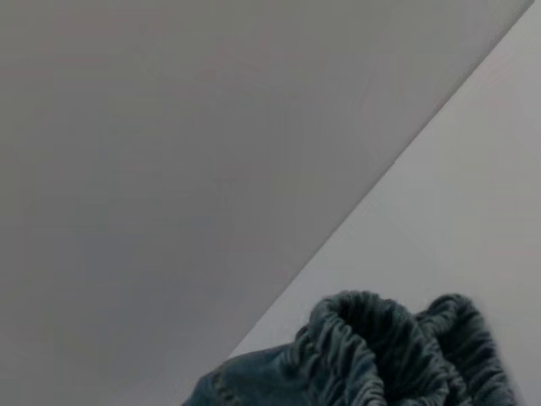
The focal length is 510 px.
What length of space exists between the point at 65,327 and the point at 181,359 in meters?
0.10

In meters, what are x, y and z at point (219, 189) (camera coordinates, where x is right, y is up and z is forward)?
(-0.043, 0.011, 0.383)

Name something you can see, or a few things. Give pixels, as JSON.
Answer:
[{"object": "gathered waistband", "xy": [380, 356]}]

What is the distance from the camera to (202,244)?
406 mm

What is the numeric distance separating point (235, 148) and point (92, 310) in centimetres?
18.9

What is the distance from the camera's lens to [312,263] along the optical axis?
0.41 metres

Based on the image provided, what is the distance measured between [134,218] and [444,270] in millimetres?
230

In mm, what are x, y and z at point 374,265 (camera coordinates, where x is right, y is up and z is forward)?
(64, -40, 337)

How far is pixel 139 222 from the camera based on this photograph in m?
0.39

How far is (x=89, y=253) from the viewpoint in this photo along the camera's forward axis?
1.321 ft

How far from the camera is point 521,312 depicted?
0.718 ft

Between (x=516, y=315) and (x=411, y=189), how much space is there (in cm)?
13.9

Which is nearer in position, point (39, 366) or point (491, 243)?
point (491, 243)

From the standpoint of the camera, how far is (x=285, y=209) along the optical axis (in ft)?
1.30

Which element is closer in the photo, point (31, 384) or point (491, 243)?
point (491, 243)

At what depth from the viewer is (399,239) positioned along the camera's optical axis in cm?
32.7

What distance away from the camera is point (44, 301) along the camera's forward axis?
16.60 inches
